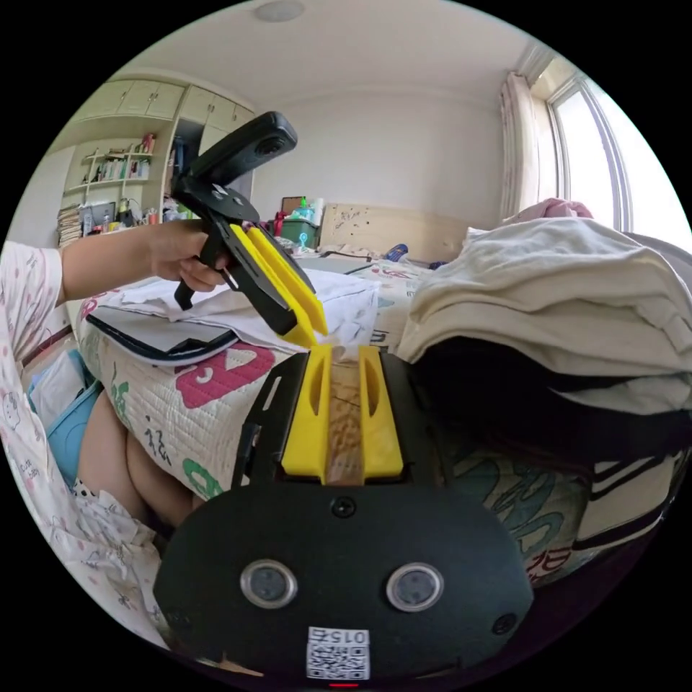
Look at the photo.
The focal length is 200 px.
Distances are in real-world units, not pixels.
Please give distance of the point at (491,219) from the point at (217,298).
About 3.63m, straight-line.

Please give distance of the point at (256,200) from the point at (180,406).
About 4.21m, straight-line.

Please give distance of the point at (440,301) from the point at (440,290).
About 0.01m, straight-line.

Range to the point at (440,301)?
Around 0.16m.

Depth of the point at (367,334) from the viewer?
0.36m, roughly.

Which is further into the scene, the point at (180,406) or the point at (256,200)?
the point at (256,200)

